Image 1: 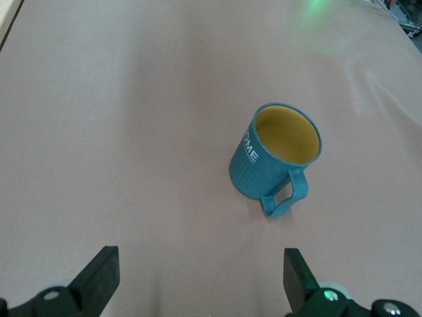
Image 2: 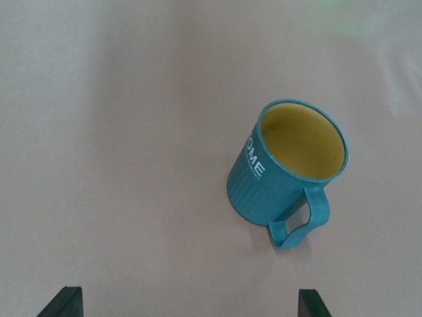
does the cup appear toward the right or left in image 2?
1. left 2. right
2.
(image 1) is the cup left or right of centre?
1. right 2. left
1.
